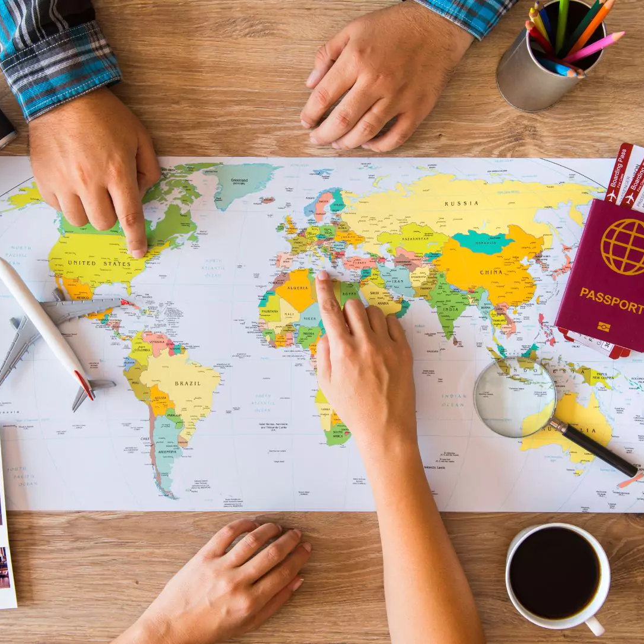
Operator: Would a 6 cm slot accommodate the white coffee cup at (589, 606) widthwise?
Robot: No
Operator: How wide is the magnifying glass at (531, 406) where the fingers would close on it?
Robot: Roughly 7.0 cm
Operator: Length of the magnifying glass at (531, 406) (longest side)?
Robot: Roughly 17.3 cm
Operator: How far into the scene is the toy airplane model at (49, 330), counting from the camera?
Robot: Roughly 68.1 cm
